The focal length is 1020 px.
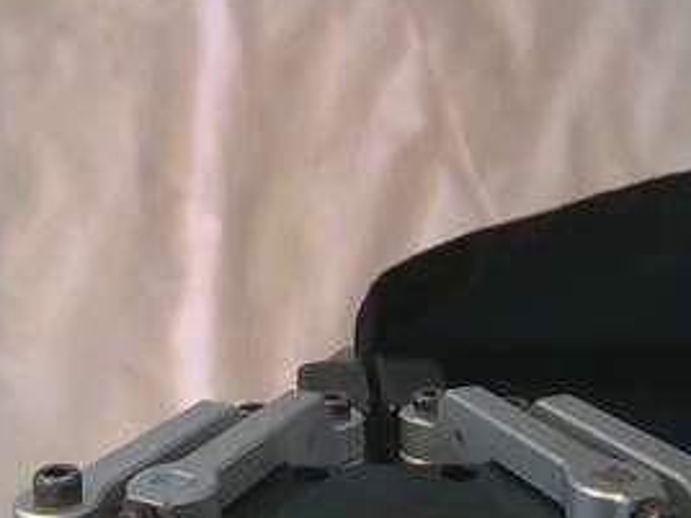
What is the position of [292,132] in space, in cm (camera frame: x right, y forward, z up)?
(-3.8, 73.1, 9.2)

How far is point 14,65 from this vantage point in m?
0.75

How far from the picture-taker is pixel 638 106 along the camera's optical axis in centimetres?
82.1

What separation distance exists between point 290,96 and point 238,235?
0.17 m

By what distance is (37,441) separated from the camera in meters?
0.52

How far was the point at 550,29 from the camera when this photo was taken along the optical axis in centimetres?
90.3

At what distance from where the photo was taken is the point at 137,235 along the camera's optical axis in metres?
0.63

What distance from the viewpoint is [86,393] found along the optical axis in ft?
1.79

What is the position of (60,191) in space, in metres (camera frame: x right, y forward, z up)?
(-0.185, 0.651, 0.044)

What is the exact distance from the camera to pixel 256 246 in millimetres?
637

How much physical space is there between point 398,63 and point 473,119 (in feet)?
0.29

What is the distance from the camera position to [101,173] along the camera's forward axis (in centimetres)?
67.0

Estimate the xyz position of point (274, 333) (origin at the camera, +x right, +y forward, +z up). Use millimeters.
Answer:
(-41, 587, -42)

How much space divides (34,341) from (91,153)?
0.554ft

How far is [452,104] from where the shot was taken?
0.78 m
